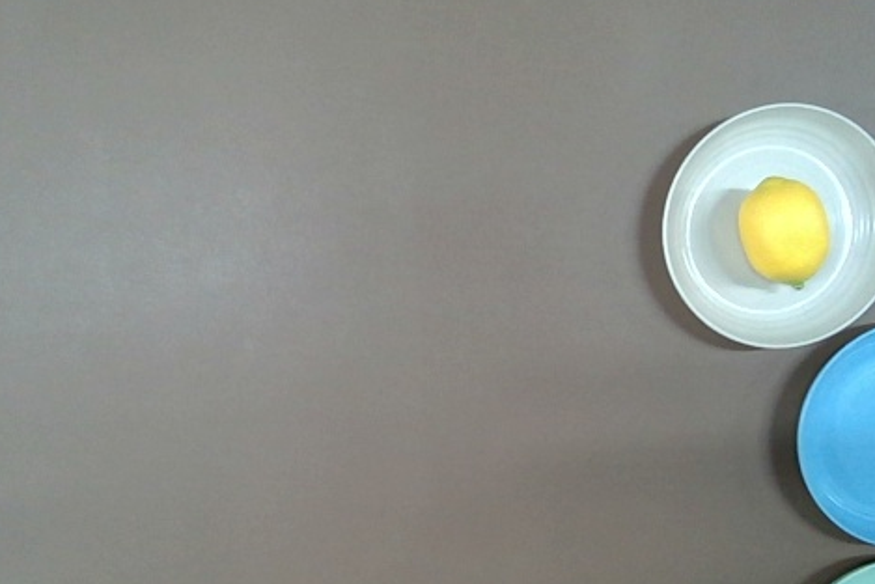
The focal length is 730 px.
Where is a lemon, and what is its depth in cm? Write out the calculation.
Location: (782, 215)
Endpoints: (747, 196), (821, 264)
Apparent size = √((821 − 747)² + (264 − 196)²) = 100 px
Physical size ≈ 7.8 cm
Distance = focal length × physical size ÷ apparent size = 730 × 7.8 ÷ 100 = 56.9 cm
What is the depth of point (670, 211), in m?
0.593
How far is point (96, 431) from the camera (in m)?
0.633
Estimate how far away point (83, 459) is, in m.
0.636
